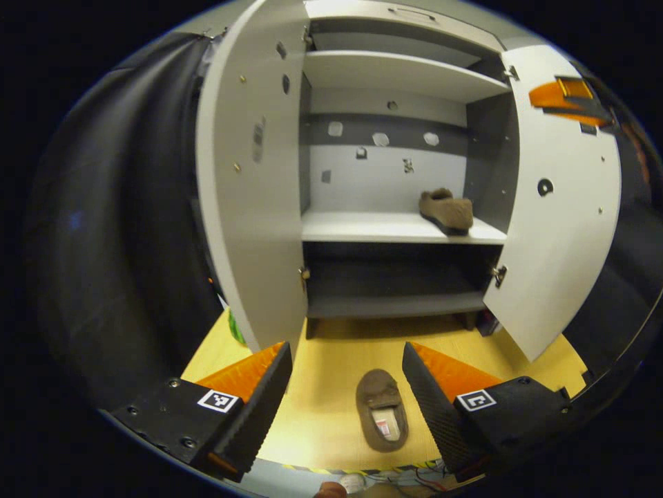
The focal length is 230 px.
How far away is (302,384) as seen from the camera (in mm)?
403

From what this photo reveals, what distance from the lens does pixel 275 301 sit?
0.290 m

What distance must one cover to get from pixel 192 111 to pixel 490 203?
1.086m

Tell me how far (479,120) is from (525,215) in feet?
1.342

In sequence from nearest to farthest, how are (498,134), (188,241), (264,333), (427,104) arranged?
1. (264,333)
2. (498,134)
3. (427,104)
4. (188,241)

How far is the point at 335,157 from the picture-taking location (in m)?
0.655

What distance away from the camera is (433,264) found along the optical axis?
2.178 ft

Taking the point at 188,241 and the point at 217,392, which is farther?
the point at 188,241

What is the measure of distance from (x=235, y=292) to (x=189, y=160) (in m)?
0.772

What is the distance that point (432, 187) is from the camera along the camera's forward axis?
68.6 cm

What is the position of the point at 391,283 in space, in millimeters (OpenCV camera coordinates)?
(162, 108, 577)

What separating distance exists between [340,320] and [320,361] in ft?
0.546

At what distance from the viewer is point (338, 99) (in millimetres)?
557

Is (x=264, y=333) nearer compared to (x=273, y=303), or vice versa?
(x=264, y=333)

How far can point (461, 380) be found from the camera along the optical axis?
0.263 feet

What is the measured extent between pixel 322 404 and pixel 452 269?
57.3 centimetres

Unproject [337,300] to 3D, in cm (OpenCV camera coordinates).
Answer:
(1.3, 14.1, 51.9)

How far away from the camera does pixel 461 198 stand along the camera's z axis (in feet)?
2.266

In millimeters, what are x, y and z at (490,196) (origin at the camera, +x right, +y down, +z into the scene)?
(450, -174, 496)

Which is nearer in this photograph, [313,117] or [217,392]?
[217,392]

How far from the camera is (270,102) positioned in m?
0.219

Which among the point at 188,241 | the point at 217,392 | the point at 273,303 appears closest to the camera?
the point at 217,392

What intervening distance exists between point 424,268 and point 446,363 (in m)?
0.585
